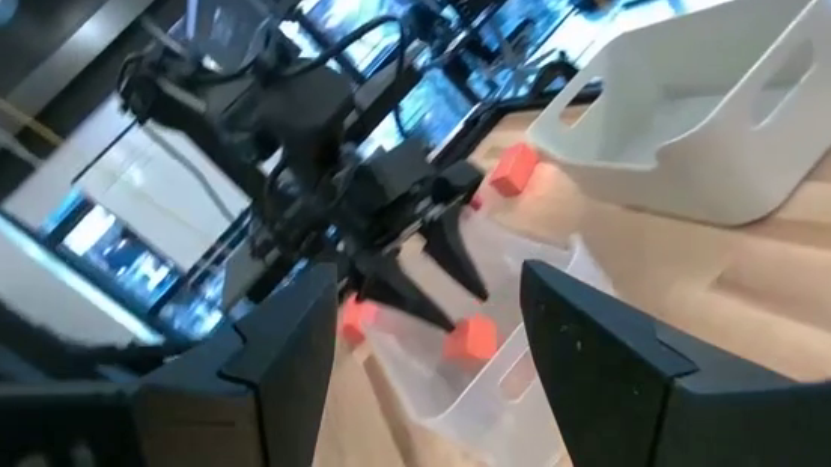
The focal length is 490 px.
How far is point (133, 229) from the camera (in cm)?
330.9
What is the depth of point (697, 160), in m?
0.277
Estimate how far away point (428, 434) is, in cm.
37.9
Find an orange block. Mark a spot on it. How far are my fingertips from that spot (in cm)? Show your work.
Where the fingertips would meet: pixel (435, 280), depth ≈ 10.9 cm
Orange block: pixel (471, 345), depth ≈ 37.1 cm
Forward = object depth - fingertip depth = 37.1 - 10.9 = 26.2 cm
Right of the fingertips ≈ 5.3 cm
Down from the fingertips ≈ 9.4 cm
Total distance = sqrt(forward^2 + right^2 + down^2) = sqrt(26.2^2 + 5.3^2 + 9.4^2) = 28.3 cm
